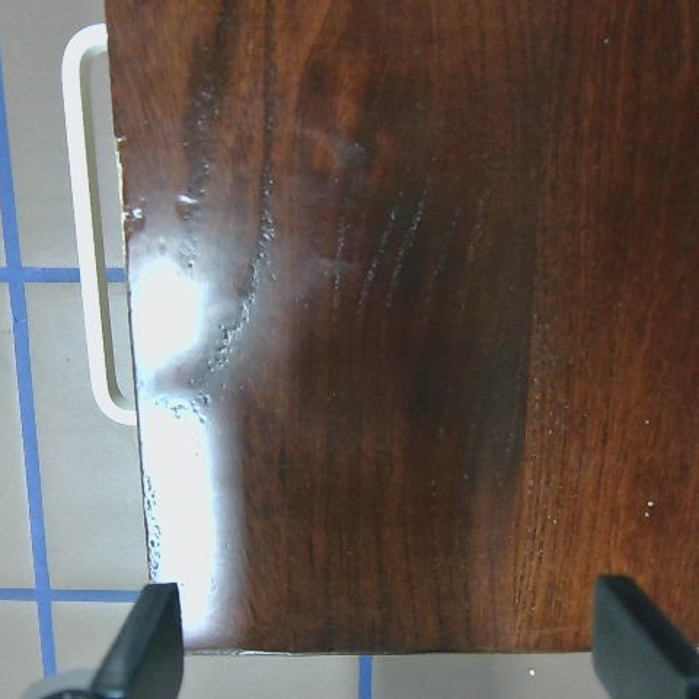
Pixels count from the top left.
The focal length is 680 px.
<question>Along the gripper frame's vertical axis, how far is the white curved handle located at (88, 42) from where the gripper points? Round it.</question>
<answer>7 inches up.</answer>
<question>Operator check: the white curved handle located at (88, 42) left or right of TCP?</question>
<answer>Left.</answer>
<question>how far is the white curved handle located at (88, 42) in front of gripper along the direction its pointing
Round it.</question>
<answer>5 inches.</answer>
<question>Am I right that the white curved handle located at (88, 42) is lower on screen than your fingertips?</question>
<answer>No.</answer>
